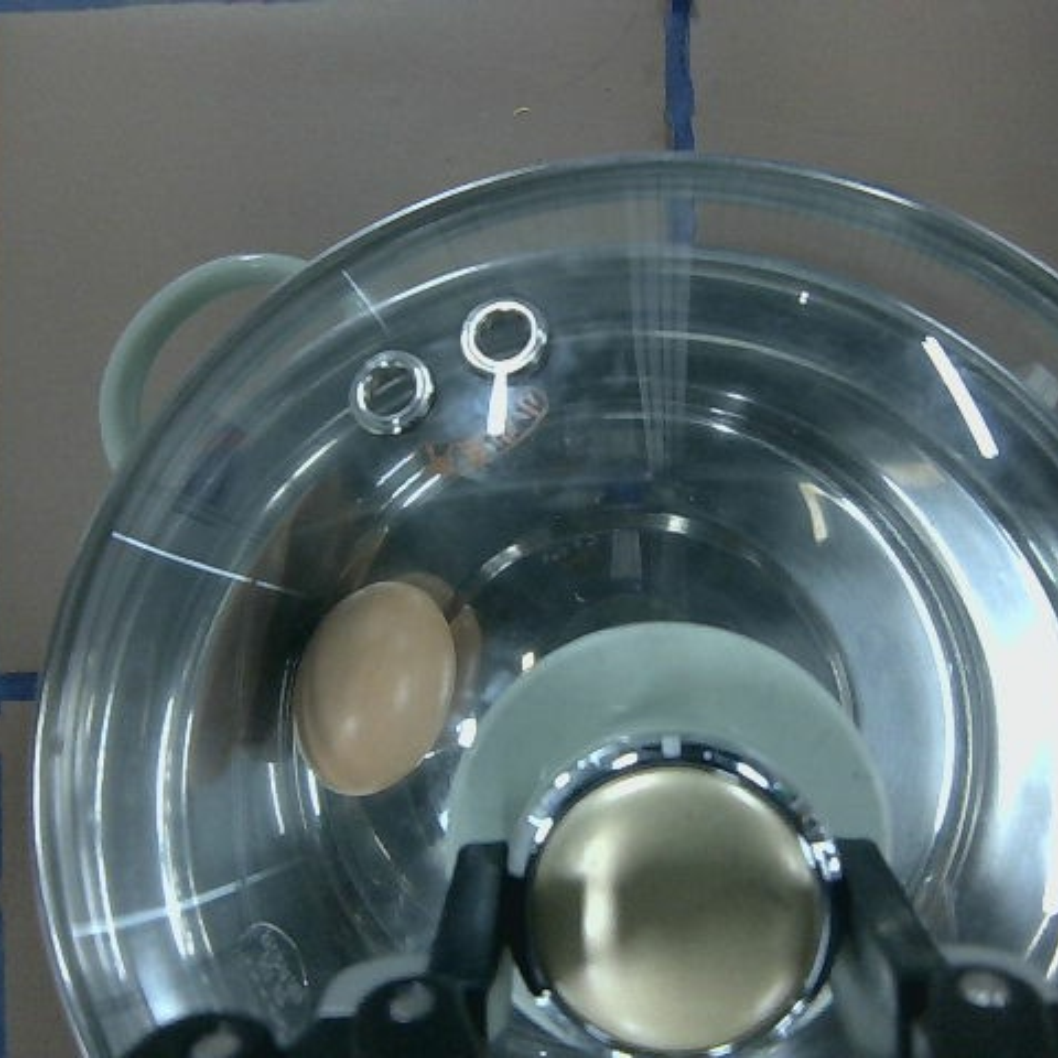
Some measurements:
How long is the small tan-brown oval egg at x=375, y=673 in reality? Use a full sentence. The actual length of the small tan-brown oval egg at x=375, y=673 is close to 56 mm.
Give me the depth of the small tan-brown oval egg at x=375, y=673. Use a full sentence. The camera is separated from the small tan-brown oval egg at x=375, y=673 by 267 mm.
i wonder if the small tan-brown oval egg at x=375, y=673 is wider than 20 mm yes
